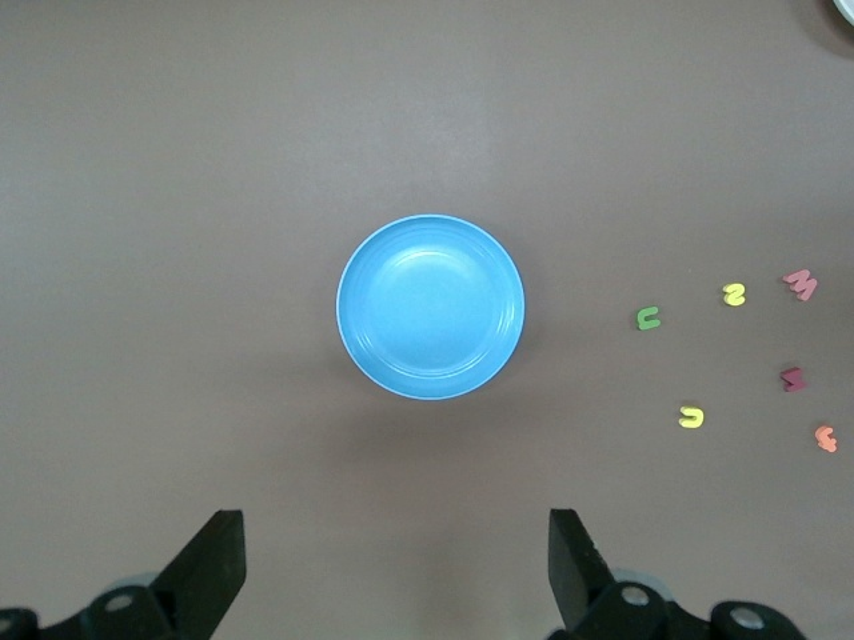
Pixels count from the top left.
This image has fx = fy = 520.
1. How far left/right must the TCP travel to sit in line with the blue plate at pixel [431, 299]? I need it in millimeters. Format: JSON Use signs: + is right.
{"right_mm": 10}
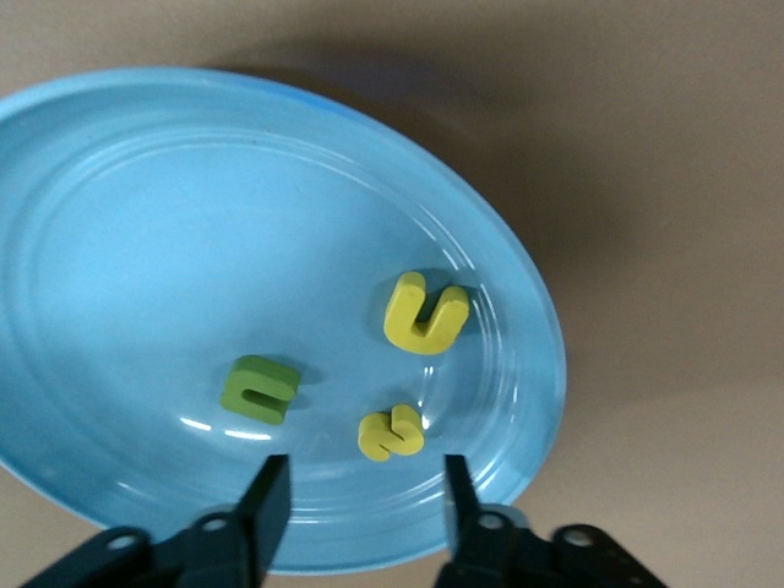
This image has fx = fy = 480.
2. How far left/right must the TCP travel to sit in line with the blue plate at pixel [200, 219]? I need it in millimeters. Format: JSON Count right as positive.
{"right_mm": -46}
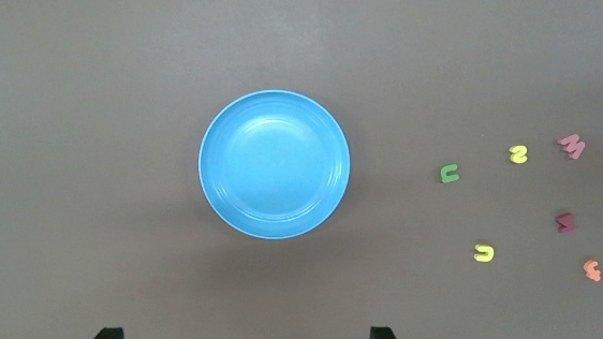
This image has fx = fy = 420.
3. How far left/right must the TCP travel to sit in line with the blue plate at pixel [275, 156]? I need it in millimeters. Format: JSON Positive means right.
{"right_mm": 10}
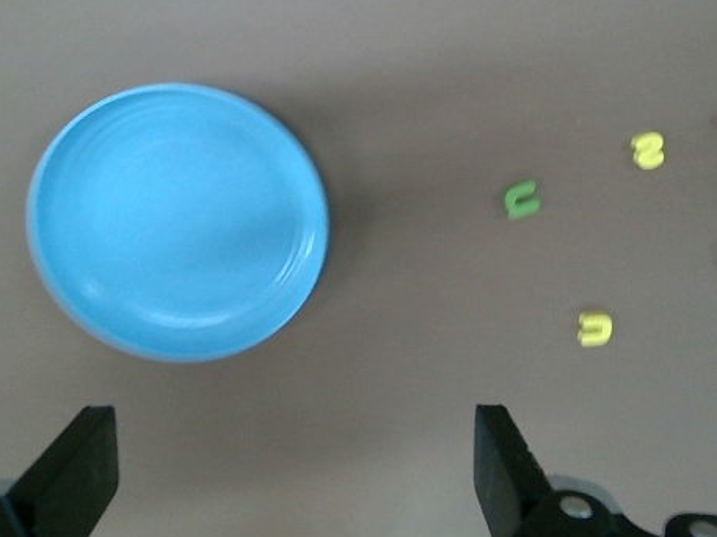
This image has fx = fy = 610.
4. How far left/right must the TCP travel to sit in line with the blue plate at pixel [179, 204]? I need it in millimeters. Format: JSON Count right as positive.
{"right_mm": -99}
